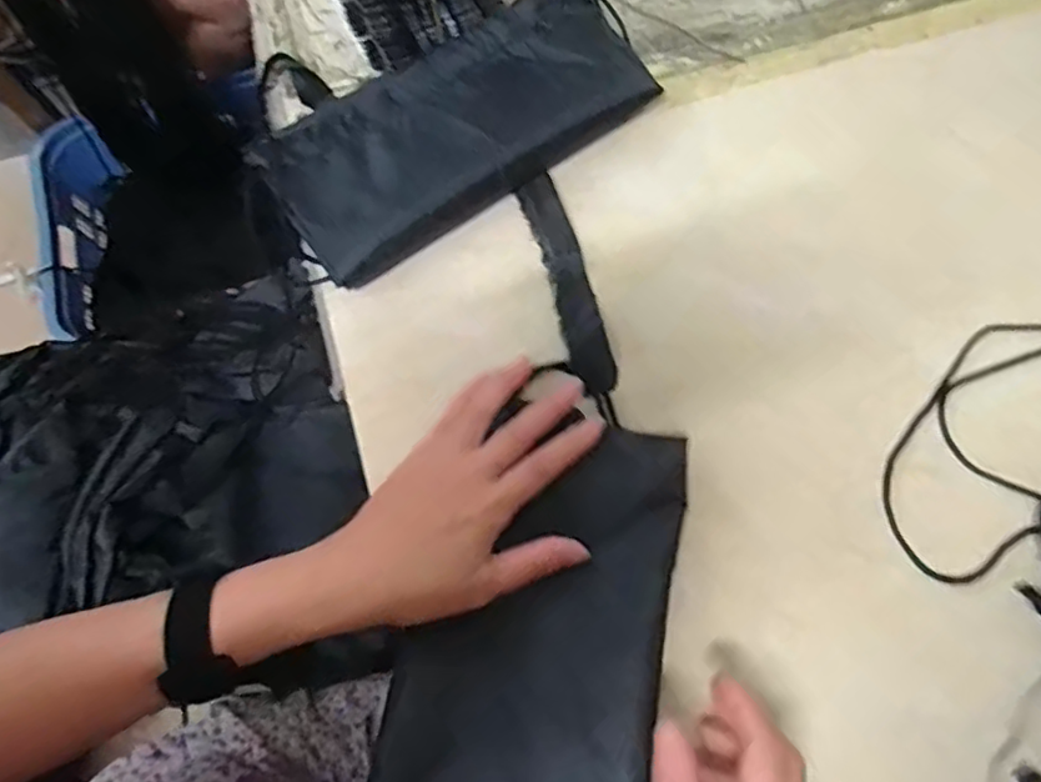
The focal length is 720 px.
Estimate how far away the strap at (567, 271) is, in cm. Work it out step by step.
Opposite edges: (535, 177), (601, 396)
True size: about 15.0 cm
Size in the image = sqrt((601 - 535)^2 + (396 - 177)^2) = 229 px
Distance = focal length * true size / size in the image = 720 * 15.0 / 229 = 47.2 cm
